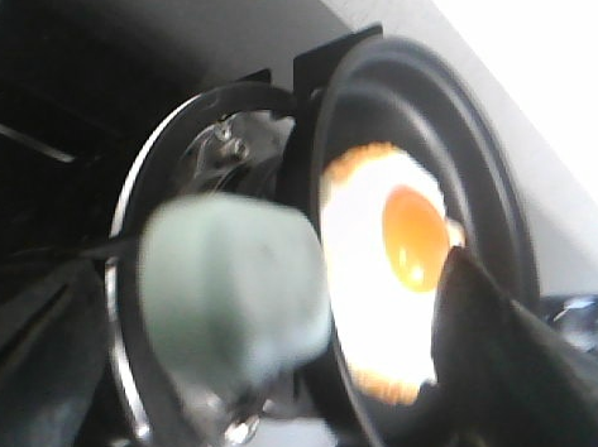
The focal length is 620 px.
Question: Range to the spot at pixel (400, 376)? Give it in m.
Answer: Close to 0.234 m.

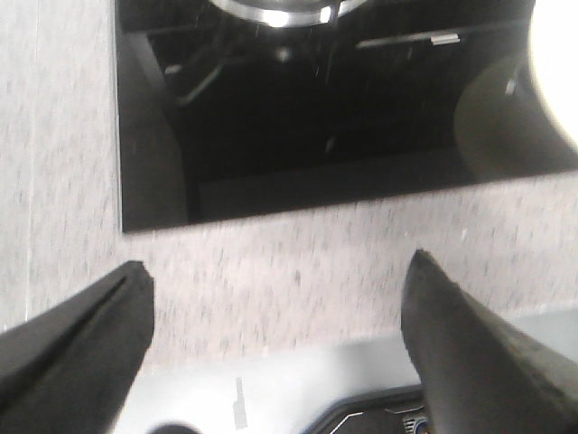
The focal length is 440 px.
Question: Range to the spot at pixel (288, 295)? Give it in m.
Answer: Close to 0.278 m.

